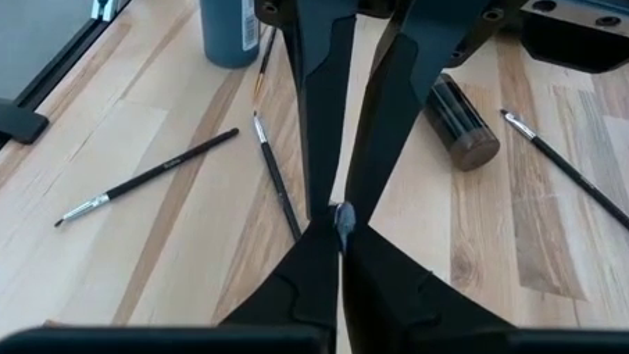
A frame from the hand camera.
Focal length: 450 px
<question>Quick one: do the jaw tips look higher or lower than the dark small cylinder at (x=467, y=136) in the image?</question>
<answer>Lower</answer>
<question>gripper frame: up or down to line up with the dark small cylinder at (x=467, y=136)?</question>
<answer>Down</answer>
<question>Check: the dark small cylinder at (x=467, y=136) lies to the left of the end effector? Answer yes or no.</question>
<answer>No</answer>
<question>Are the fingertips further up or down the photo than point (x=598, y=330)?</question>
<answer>Up</answer>
